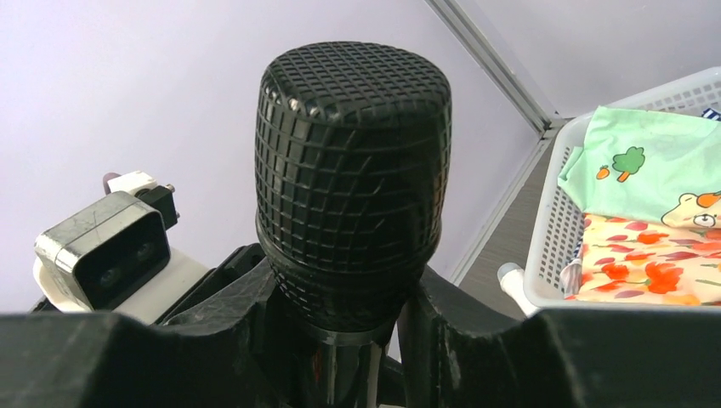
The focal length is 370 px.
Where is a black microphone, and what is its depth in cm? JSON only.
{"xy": [354, 122], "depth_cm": 6.9}
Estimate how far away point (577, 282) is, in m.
0.508
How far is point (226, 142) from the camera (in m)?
0.626
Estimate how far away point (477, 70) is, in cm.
79.5
